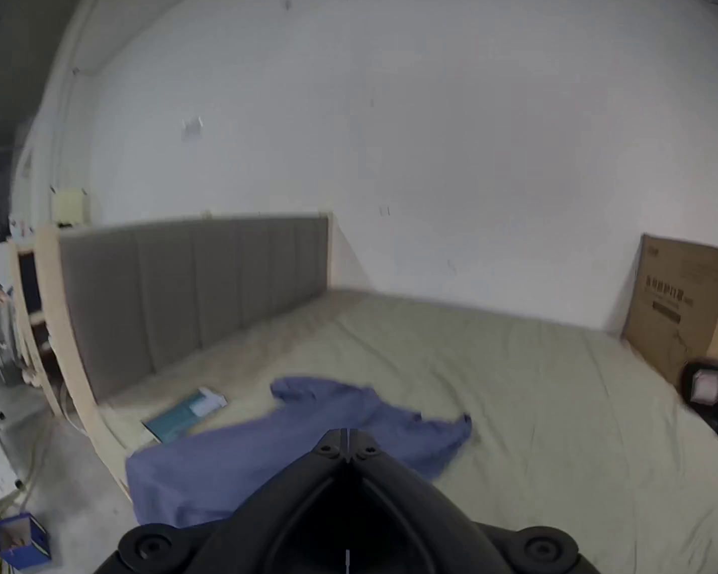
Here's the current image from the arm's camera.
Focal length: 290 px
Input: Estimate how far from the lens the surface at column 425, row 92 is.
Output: approx. 1107 mm
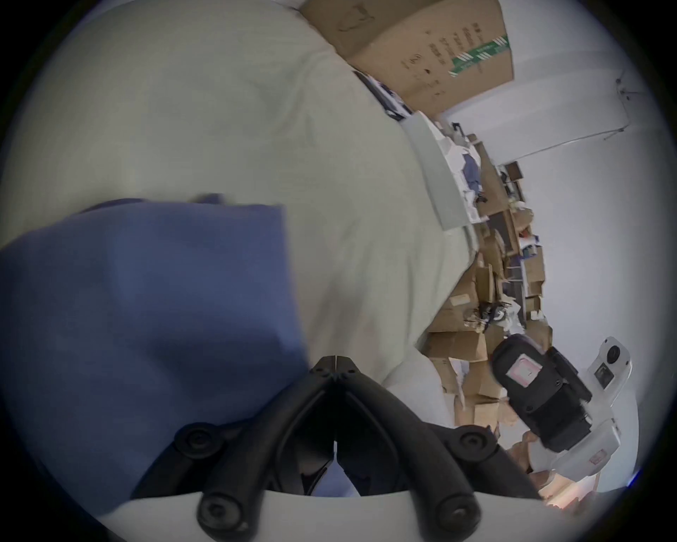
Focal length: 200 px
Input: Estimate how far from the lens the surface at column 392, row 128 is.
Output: approx. 332 mm
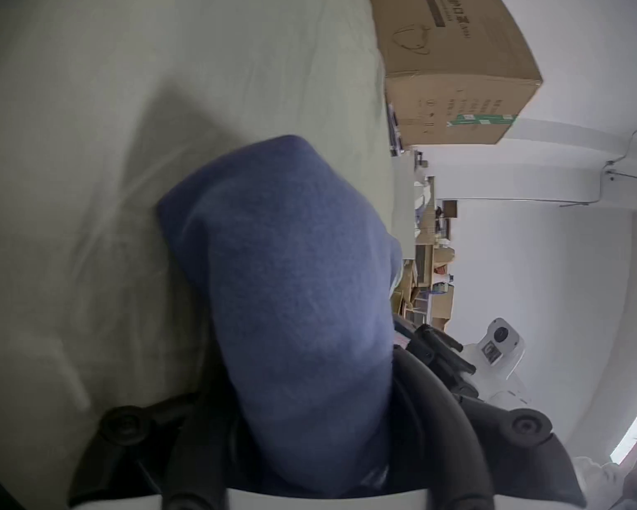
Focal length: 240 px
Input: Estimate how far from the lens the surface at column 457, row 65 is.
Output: approx. 414 mm
